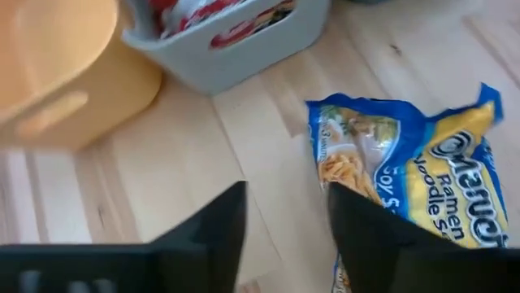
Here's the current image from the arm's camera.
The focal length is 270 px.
[request] What is the remaining forward travel for the fingers to reach the white bin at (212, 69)?
[reply] Around 94 mm to go.
[request] Teleop question: on the wrist feed, do I drive up or down to aim at the white bin?
[reply] Nudge it up.
[request] how much distance between gripper fingers and the packet at (409, 158)
[reply] It measures 97 mm.
[request] Would lining up on the white bin mean heading right?
[reply] No.
